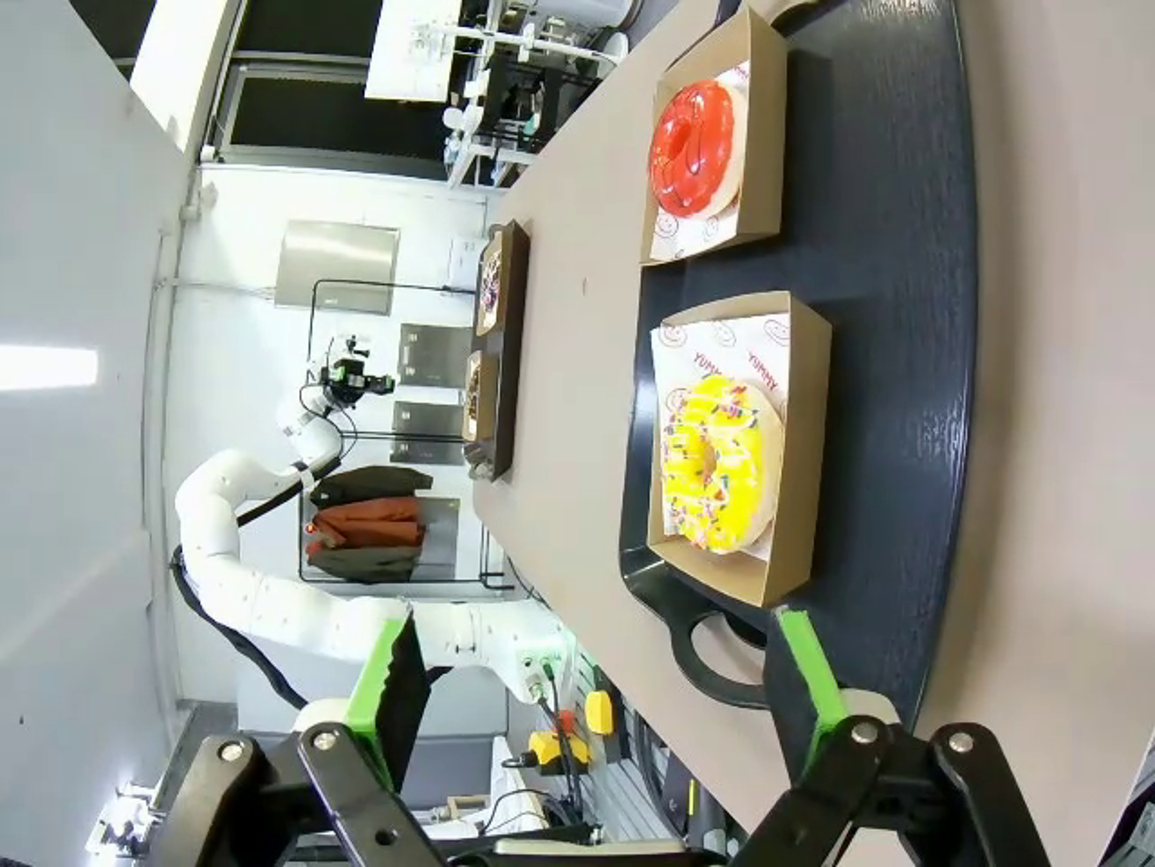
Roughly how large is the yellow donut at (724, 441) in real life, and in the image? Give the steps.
Actual size ≈ 8.9 cm
Edges: (708, 550), (731, 380)
Apparent size = √((731 − 708)² + (550 − 380)²) = 172 px
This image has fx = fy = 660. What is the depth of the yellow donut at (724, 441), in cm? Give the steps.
Distance from the camera = focal length × actual size ÷ apparent size = 660 × 8.9 ÷ 172 = 34.2 cm
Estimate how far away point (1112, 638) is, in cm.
15.5
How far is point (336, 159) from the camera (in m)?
4.02
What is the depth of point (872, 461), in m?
0.27
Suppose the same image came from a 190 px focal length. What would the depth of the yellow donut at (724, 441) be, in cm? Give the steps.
Distance from the camera = focal length × actual size ÷ apparent size = 190 × 8.9 ÷ 172 = 9.8 cm
